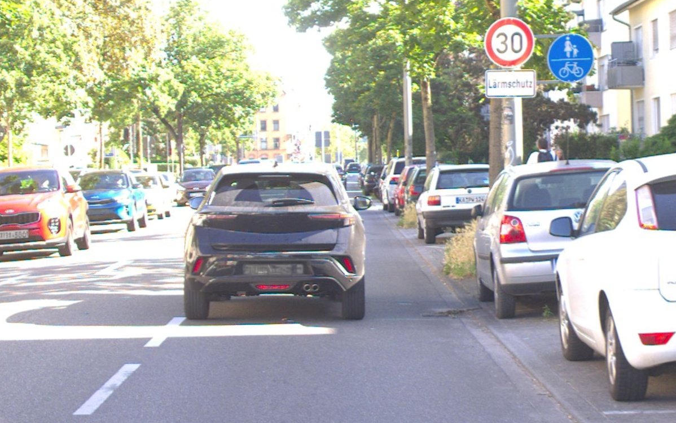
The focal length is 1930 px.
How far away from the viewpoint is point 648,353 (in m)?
11.3

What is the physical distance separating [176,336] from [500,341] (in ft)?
9.39

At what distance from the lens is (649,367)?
11.3m

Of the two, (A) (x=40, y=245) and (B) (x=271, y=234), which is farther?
(A) (x=40, y=245)

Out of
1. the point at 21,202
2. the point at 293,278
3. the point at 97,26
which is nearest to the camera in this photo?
the point at 293,278

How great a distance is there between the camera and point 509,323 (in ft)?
59.2

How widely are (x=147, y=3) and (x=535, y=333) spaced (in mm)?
44564

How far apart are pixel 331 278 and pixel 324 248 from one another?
1.29ft

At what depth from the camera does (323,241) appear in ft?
59.0

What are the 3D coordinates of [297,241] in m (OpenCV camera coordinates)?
(-0.37, 0.28, 17.89)

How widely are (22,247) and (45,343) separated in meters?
17.4

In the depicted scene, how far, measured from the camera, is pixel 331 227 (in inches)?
713

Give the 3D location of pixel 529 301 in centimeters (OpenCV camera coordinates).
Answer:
(181, 85, 1832)

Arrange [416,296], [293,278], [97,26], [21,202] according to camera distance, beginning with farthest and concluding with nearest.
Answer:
[97,26] > [21,202] > [416,296] > [293,278]

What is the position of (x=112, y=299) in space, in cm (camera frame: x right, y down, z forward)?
(-248, 95, 2135)

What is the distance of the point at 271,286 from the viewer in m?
18.0

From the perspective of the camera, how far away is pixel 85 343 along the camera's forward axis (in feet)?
54.4

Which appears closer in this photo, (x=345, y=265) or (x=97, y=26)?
(x=345, y=265)

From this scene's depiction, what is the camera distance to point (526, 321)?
1818 centimetres

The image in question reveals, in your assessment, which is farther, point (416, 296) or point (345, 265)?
point (416, 296)

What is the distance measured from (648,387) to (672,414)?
1.31 ft

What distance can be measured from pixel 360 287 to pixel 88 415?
646 cm

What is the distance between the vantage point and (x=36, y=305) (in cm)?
2081
